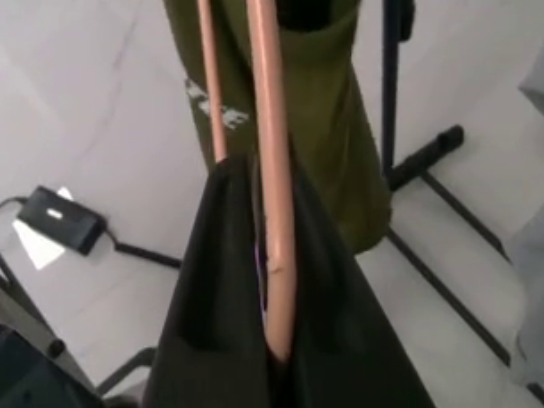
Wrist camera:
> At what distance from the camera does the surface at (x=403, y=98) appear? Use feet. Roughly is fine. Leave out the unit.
4
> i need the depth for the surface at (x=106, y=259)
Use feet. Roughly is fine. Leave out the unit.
4
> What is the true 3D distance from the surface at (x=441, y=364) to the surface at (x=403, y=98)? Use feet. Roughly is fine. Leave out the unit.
2
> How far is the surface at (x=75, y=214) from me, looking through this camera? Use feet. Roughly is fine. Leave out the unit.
4
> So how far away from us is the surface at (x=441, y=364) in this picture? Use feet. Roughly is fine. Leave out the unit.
4
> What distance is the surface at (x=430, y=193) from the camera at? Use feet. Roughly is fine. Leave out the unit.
4
